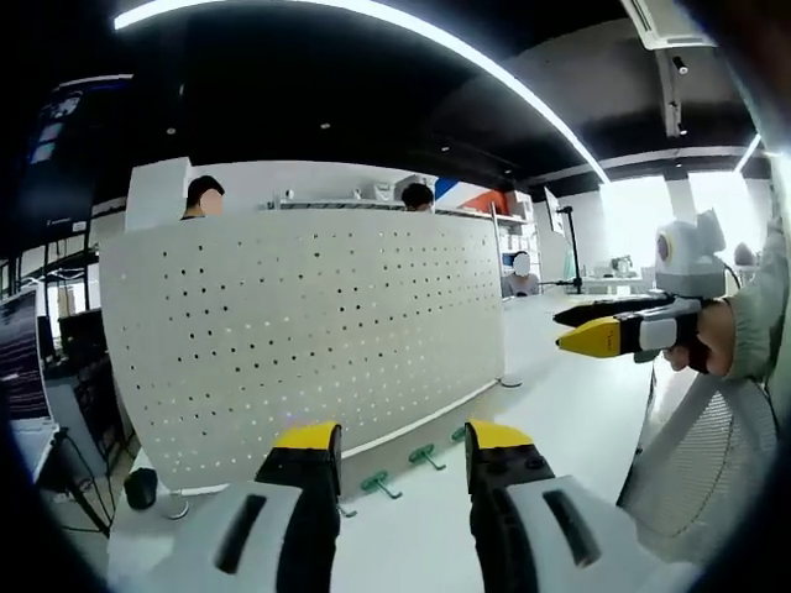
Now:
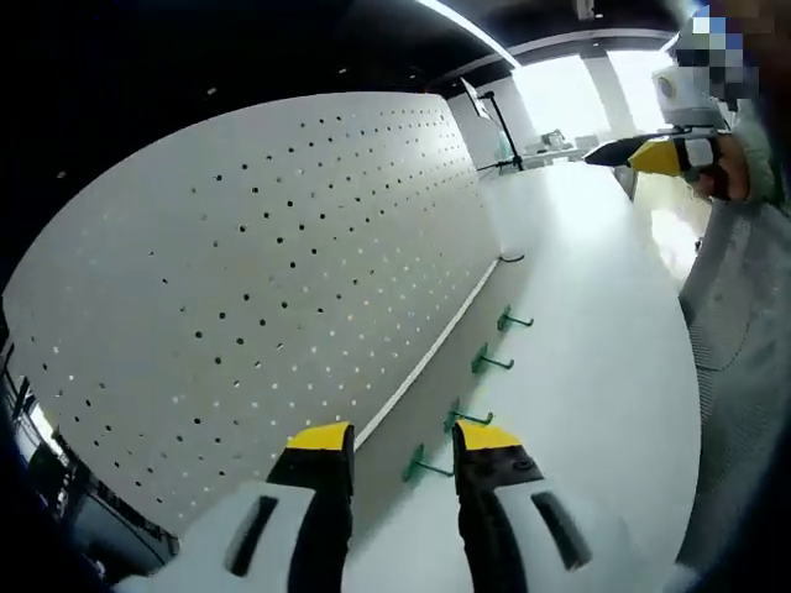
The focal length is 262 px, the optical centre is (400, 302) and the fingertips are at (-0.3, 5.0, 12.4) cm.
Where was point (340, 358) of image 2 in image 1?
[318, 407]
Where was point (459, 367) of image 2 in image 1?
[404, 453]
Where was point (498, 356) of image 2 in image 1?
[438, 458]
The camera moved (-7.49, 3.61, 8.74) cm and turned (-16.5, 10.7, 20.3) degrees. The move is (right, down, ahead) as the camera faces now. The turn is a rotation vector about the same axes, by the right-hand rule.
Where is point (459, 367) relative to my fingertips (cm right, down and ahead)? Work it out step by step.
In image 1: (404, 453)
Lens distortion: too large to triangulate
Depth by eye ≈ 32.0 cm
Right of the camera ≈ 7.4 cm
Down from the camera ≈ 8.3 cm
Offset = (right, down, depth) − fingertips = (7.4, 8.3, 32.0) − (-0.3, 5.0, 12.4) = (7.7, 3.3, 19.6) cm
Would the fingertips close on that exact spot? no
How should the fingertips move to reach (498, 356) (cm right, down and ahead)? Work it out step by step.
In image 1: (438, 458)
Lens distortion: too large to triangulate
Depth by eye ≈ 30.6 cm
Right of the camera ≈ 12.2 cm
Down from the camera ≈ 6.7 cm
Offset = (right, down, depth) − fingertips = (12.2, 6.7, 30.6) − (-0.3, 5.0, 12.4) = (12.5, 1.7, 18.2) cm
Would the fingertips close on that exact spot? no
